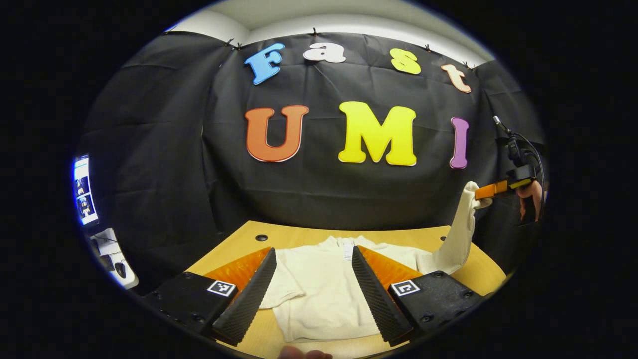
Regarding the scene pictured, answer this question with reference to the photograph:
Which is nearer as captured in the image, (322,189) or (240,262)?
(240,262)

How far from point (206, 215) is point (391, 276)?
911 millimetres

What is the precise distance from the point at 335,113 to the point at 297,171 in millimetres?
322

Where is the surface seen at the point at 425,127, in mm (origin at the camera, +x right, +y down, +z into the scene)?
(485, -284, 561)

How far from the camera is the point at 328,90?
596 mm

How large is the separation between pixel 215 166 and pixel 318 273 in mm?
731

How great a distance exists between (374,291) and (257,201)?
72.9 centimetres

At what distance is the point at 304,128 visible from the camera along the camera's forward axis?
2.108ft

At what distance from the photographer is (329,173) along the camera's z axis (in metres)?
0.654

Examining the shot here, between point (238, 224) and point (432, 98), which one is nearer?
point (432, 98)

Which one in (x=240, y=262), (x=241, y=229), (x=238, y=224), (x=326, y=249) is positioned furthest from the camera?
(x=238, y=224)

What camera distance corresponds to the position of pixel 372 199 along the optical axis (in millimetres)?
652

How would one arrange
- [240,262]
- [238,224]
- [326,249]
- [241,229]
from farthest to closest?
[238,224] > [241,229] > [326,249] > [240,262]

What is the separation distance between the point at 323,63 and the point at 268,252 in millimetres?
858

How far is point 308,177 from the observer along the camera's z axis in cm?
67.4

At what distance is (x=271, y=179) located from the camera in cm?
69.6

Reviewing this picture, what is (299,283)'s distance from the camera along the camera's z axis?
1.072 feet

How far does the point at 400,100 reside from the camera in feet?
1.814

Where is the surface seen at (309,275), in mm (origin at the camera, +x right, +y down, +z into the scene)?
(-22, 282, 358)

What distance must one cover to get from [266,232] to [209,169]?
47.7 cm

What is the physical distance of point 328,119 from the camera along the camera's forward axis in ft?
2.020

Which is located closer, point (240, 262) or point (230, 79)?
point (240, 262)

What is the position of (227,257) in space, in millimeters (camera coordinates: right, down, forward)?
(-302, 282, 413)
